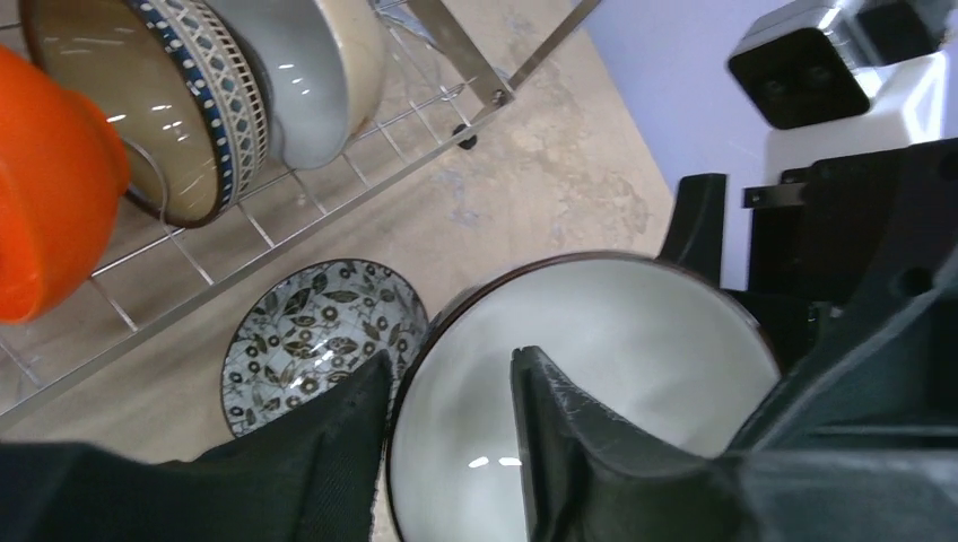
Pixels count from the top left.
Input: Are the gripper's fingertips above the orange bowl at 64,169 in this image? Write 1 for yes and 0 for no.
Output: 0
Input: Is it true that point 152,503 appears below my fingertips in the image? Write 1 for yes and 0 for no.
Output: 1
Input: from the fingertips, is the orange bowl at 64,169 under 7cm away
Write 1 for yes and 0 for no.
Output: 0
